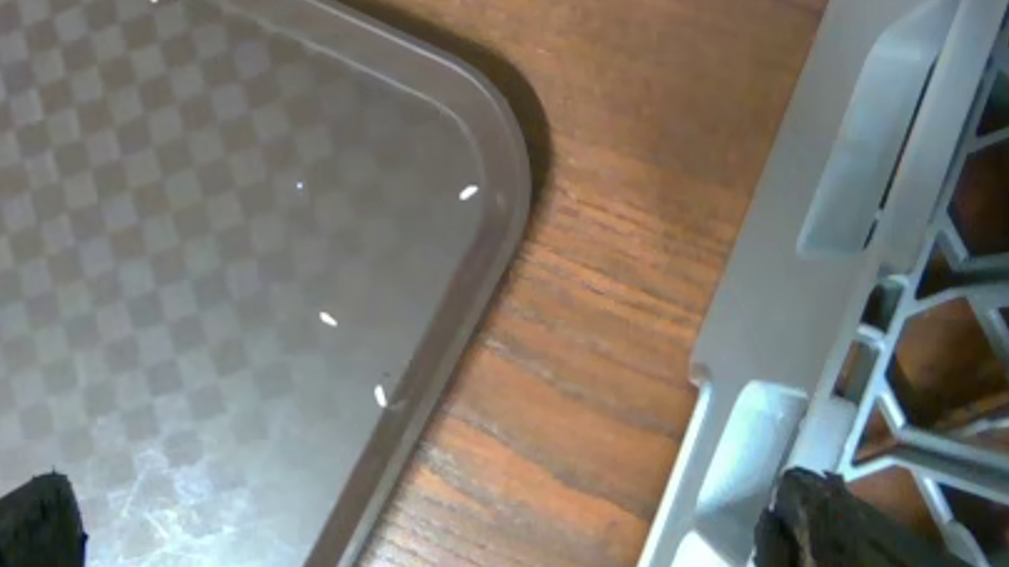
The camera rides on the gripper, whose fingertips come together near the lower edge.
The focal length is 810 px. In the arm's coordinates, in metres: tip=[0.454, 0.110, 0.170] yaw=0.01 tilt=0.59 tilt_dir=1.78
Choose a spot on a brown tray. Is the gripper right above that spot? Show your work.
Brown tray: pixel (86, 208)
Going straight down, the gripper lands at: (482, 428)
Gap right in the image ≈ -0.142 m
Gap up in the image ≈ 0.075 m
Image right, in the arm's axes = (cos(yaw), sin(yaw)) = (cos(0.01), sin(0.01)) = (1.000, 0.010)
Image up, in the arm's axes = (-sin(yaw), cos(yaw)) = (-0.010, 1.000)
Move = gap right × image right + gap up × image up = -0.142 × (1.000, 0.010) + 0.075 × (-0.010, 1.000) = (-0.143, 0.074) m
Goal = tip + move = (0.454, 0.110) + (-0.143, 0.074) = (0.311, 0.184) m
Length of the move = √((-0.143)² + 0.074²) = 0.161 m
Lined up (within 0.02 m)? 0.161 ≥ 0.02, so no
